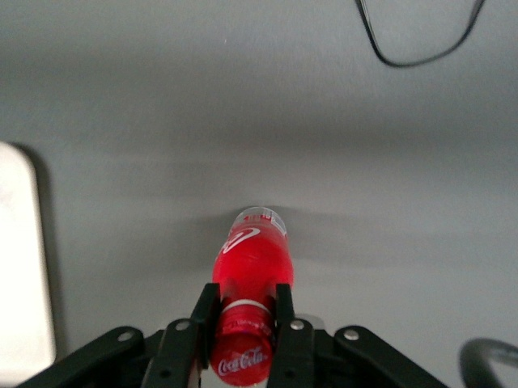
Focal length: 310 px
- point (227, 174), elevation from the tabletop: 0 mm
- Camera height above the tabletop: 304 mm
